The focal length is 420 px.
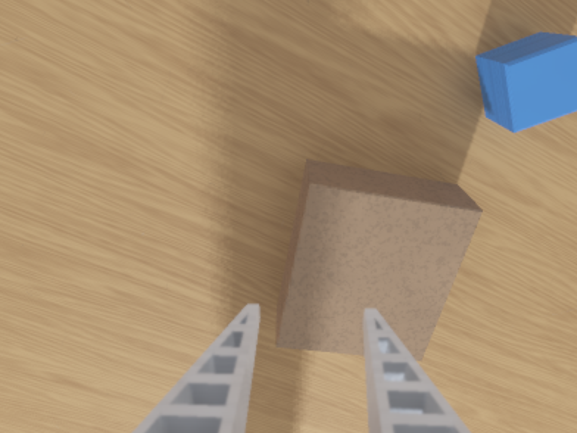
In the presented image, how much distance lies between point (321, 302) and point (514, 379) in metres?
0.193

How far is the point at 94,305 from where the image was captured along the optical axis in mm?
274

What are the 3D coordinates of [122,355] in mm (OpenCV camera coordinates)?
(-112, 94, 294)

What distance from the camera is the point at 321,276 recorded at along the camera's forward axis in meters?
0.223

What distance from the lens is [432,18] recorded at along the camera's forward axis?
0.197 m

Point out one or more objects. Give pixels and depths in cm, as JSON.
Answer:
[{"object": "cube", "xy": [532, 80], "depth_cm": 17.8}, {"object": "box", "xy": [370, 257], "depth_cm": 21.8}]

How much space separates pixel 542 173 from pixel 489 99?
0.214 ft

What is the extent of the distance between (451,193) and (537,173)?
62mm

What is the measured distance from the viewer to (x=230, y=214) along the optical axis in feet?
0.805

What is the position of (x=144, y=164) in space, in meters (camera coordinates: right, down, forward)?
(-0.077, -0.029, 0.231)

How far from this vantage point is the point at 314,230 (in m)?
0.210

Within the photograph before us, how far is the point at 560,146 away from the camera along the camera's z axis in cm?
22.8

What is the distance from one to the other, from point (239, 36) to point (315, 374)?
23.3 centimetres

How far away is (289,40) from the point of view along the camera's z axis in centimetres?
20.2

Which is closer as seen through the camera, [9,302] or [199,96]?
[199,96]

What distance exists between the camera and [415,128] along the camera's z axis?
0.730 ft

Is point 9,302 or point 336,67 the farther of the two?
point 9,302
